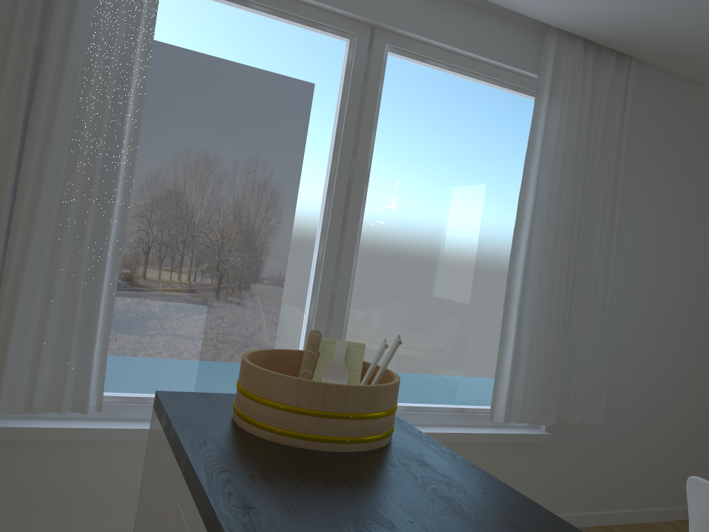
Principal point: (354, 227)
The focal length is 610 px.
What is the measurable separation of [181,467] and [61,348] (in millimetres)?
1351

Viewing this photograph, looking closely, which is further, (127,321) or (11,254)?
(127,321)

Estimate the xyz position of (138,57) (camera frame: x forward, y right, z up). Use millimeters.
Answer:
(2412, -849, 667)

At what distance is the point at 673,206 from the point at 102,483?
347 cm

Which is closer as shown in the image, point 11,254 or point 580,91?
point 11,254

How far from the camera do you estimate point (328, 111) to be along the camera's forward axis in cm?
291

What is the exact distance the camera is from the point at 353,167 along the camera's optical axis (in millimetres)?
2957

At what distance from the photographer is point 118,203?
2.39 metres

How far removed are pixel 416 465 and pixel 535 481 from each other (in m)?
2.47

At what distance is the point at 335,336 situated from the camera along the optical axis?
292 cm

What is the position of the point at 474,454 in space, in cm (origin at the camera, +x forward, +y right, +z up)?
(320, 63, -119)

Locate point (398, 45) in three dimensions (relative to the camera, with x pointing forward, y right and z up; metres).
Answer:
(3.02, 0.22, 0.90)

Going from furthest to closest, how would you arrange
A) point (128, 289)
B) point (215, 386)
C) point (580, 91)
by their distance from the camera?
point (580, 91) > point (215, 386) > point (128, 289)

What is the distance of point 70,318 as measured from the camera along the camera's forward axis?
2.27 meters

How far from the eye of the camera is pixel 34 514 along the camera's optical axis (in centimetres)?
234

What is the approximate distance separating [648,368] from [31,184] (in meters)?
3.48

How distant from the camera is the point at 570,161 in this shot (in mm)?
3333

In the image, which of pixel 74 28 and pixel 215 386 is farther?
pixel 215 386

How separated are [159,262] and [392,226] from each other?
3.71ft

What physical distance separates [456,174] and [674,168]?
5.09ft

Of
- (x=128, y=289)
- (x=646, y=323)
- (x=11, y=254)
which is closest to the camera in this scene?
(x=11, y=254)

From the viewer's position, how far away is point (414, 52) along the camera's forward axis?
306 centimetres

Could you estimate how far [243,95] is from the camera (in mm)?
2736
